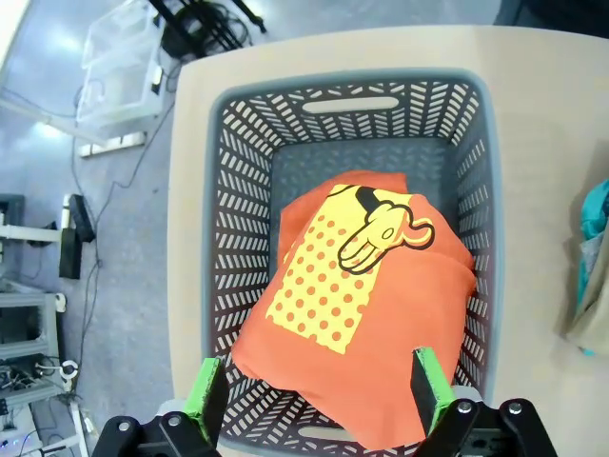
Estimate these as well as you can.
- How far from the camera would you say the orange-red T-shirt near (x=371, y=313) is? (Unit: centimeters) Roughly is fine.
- The depth is 22 cm.
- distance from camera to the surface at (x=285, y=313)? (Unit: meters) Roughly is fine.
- The surface at (x=285, y=313) sits about 0.24 m away.
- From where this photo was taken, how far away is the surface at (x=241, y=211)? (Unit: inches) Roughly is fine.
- Somewhere near 12 in.
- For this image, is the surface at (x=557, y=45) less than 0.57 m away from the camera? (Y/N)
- Y
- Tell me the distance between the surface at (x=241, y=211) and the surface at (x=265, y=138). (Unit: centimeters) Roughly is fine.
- ~9 cm
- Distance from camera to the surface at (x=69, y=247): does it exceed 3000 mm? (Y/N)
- N
